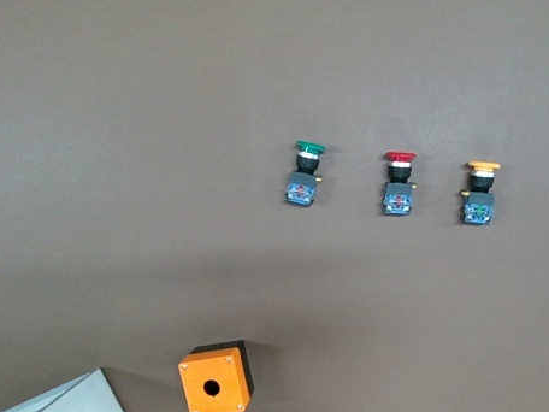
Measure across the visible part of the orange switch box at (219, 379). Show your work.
Real size ≈ 8.5 cm
Edges: (184, 386), (250, 373)
Size in the image = √((250 − 184)² + (386 − 373)²) = 67 px
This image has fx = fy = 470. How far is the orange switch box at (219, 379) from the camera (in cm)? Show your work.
Depth = focal length × real size / size in the image = 470 × 8.5 / 67 = 59.6 cm
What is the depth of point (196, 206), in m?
0.620
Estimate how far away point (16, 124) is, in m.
0.607
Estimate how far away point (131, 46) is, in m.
0.587
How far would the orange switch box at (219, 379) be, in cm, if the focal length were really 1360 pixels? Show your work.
Depth = focal length × real size / size in the image = 1360 × 8.5 / 67 = 172.5 cm
